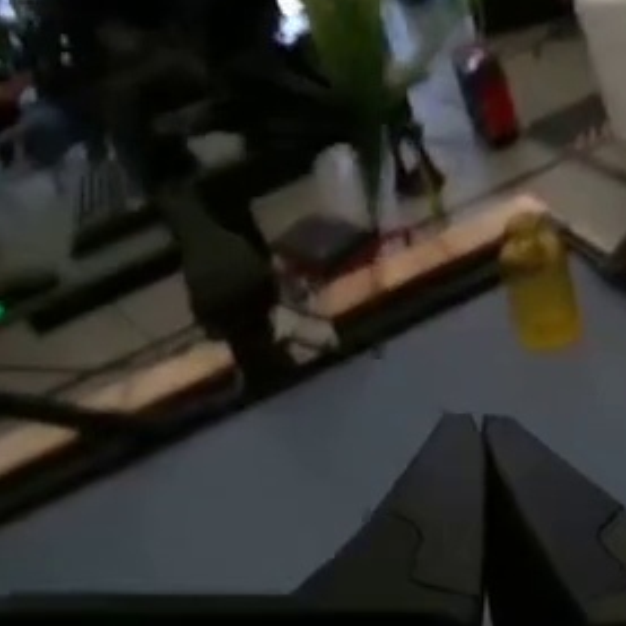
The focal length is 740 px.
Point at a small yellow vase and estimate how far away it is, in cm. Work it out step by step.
Location: (541, 283)
Edge pixels: (523, 212), (554, 349)
Size in pixels = sqrt((554 - 523)**2 + (349 - 212)**2) = 140 px
Actual size ~ 13.3 cm
Distance from the camera = focal length * actual size / size in pixels = 740 * 13.3 / 140 = 70.3 cm
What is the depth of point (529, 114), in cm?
360.6
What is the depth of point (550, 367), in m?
0.680
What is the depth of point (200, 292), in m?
0.705
